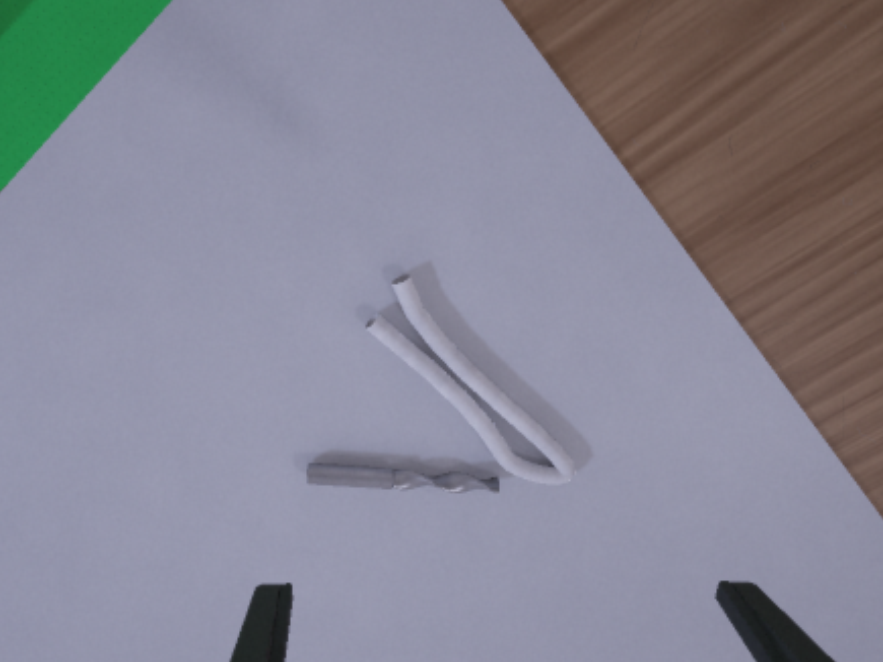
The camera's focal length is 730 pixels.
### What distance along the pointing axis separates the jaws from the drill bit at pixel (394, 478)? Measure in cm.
Approx. 10.6 cm

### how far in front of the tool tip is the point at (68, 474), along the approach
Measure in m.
Approx. 0.111 m

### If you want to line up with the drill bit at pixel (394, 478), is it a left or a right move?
Left

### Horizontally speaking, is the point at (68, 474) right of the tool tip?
Nope

